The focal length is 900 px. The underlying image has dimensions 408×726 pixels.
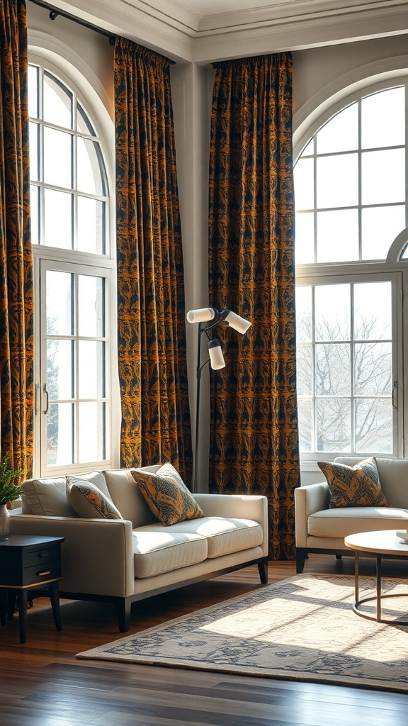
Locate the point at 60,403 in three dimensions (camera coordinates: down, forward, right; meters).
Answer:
(0.30, 6.66, -1.06)

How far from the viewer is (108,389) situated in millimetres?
7234

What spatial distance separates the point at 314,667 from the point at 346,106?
5094mm

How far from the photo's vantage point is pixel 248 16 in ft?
24.6

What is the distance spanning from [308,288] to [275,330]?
0.56 metres

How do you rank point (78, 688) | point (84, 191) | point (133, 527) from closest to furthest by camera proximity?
point (78, 688)
point (133, 527)
point (84, 191)

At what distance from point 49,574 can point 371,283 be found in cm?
395

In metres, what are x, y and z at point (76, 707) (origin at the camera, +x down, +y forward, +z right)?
(1.40, 3.66, -0.52)

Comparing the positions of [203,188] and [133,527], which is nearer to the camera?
[133,527]

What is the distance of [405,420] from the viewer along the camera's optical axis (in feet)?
24.2

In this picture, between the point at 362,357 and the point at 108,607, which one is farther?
the point at 362,357

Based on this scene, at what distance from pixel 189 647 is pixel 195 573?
1.08 m

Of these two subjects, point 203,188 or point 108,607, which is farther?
point 203,188

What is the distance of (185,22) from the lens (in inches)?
296

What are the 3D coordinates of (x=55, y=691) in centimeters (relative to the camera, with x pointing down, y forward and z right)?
(141, 388, -64)

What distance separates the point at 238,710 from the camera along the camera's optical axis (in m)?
3.62

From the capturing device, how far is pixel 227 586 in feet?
20.5

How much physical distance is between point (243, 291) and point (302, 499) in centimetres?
198

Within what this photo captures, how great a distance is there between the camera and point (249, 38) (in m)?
7.60

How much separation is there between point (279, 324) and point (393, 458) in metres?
1.45

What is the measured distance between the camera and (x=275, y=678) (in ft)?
13.3

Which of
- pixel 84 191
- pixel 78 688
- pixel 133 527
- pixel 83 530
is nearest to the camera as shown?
pixel 78 688

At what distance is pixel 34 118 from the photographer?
6449mm
